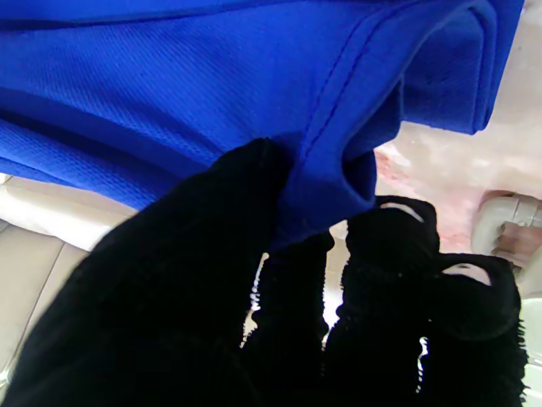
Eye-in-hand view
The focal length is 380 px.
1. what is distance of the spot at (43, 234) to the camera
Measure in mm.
634 mm
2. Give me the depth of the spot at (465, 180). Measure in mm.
260 mm
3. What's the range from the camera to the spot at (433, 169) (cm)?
26.6 cm
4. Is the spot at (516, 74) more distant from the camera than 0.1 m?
Yes
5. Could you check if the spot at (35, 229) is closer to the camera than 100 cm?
Yes
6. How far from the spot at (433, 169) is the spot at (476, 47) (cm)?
13.1 cm
